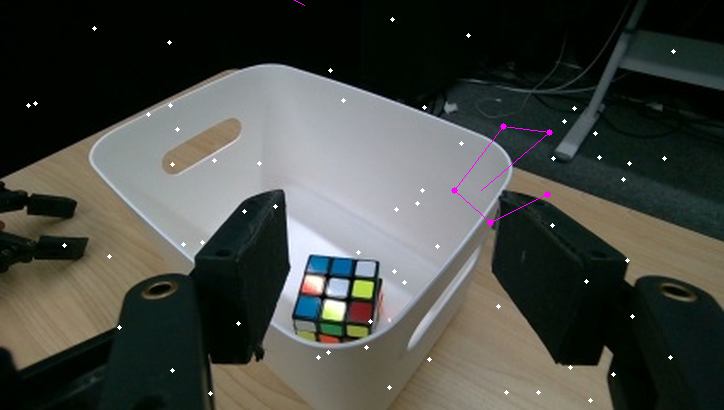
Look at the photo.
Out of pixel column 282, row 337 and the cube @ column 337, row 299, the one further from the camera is the cube @ column 337, row 299.
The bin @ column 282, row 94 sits three hundred sixty millimetres from the camera.
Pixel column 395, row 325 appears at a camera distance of one hundred fifty-eight millimetres.
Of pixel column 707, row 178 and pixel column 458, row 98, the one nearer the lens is pixel column 707, row 178.
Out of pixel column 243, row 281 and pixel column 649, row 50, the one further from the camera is pixel column 649, row 50.
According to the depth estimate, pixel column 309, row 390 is two hundred eighteen millimetres from the camera.
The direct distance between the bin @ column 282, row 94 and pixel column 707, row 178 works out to one thousand seven hundred seven millimetres.
